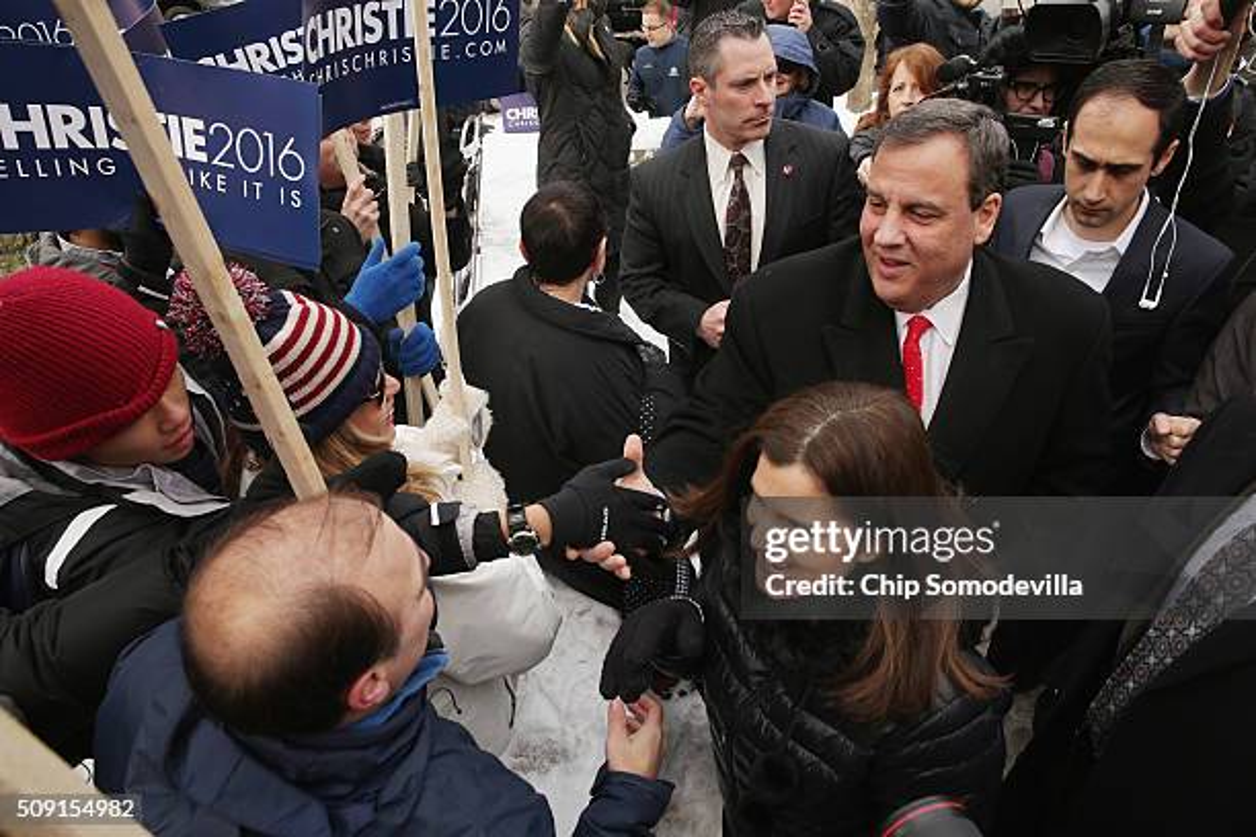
Tell me if the blue glove at column 386, row 282 would slide into a 0.2 ft opening without touching the sides. True or false?
Answer:
false
Does a 0.4 ft opening suffice to grasp the striped knit hat at column 292, row 349 across its width? True or false?
Answer:
false
Does the video camera at column 992, row 87 measure wider than 0.94 ft across? True or false?
Answer:
false
How far is the dark suit jacket at column 984, row 394 to the video camera at column 992, row 87?
Answer:
about 4.7 ft
